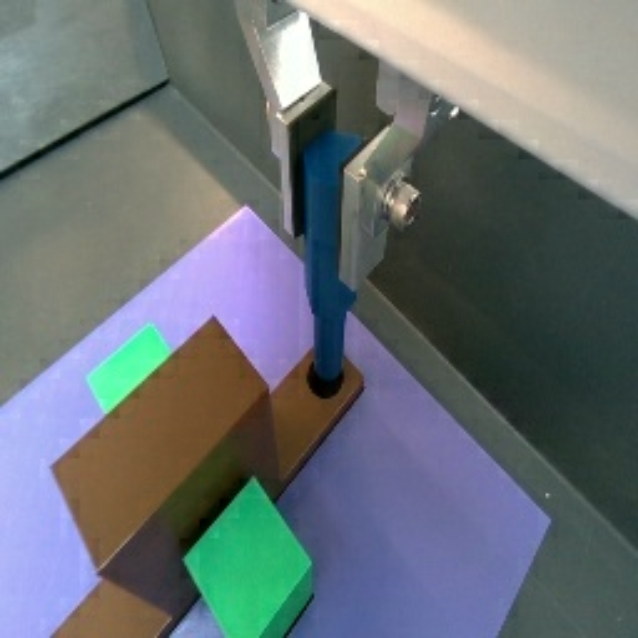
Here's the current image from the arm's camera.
**Question:** How far does the camera sit from point (529, 120)?
**Answer:** It's about 6.3 cm away.

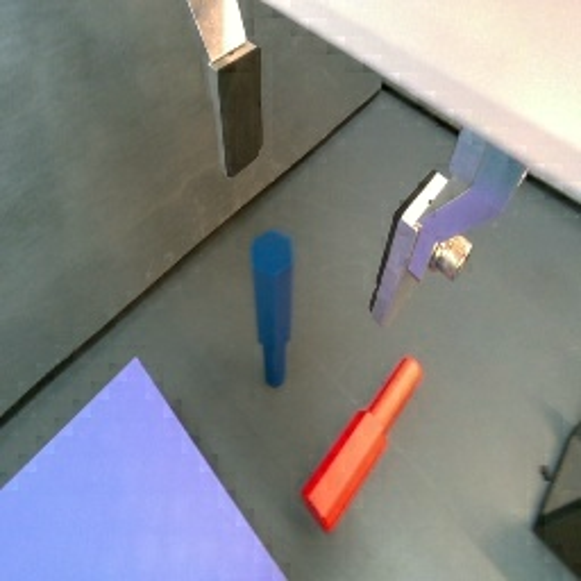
**Question:** How far does the camera sit from point (298, 482)?
**Answer:** It's about 22.2 cm away.

